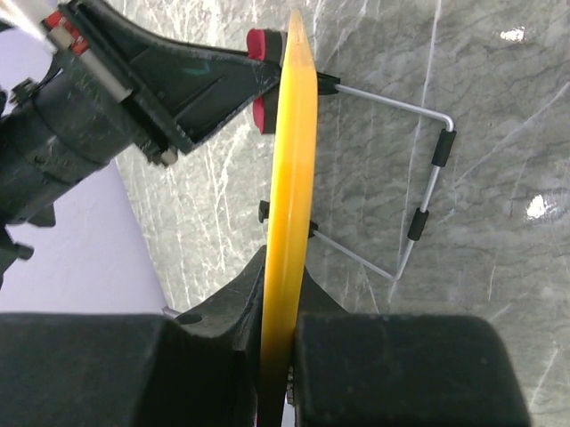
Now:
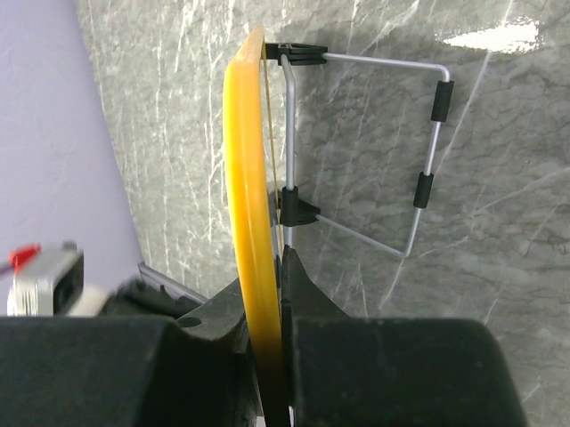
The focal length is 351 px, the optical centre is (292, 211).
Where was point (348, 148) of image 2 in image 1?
[331, 149]
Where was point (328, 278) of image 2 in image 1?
[336, 283]
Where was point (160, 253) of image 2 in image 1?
[181, 293]
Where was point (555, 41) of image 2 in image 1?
[486, 12]
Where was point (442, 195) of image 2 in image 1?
[421, 174]
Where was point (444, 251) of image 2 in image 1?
[436, 229]
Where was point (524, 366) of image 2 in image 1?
[537, 332]
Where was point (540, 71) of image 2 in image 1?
[480, 40]
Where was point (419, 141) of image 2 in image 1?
[391, 128]
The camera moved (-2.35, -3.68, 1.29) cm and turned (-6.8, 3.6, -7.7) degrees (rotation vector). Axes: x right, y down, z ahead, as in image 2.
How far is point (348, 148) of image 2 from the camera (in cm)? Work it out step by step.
In image 1: (331, 149)
Lens distortion: small
Corrected for the turn = (331, 149) rotated by (6.8, -3.6, 7.7) degrees = (321, 110)
Shift in y = 110 − 148 = -38 px
Pixels from centre = 110 − 211 = -101 px
Depth = (focal length × move down − pixels from centre × move ahead) ÷ shift = (351 × (-3.68) − (-101) × 1.29) ÷ (-38) = (-1291.68 − (-130.29)) ÷ (-38) = -1161.39 ÷ (-38) = 30.6 cm
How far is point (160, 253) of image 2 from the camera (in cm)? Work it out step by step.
In image 1: (181, 293)
Lens distortion: small
Corrected for the turn = (181, 293) rotated by (6.8, -3.6, 7.7) degrees = (151, 234)
Shift in y = 234 − 253 = -19 px
Pixels from centre = 234 − 211 = 23 px
Depth = (focal length × move down − pixels from centre × move ahead) ÷ shift = (351 × (-3.68) − 23 × 1.29) ÷ (-19) = (-1291.68 − 29.67) ÷ (-19) = -1321.35 ÷ (-19) = 69.5 cm
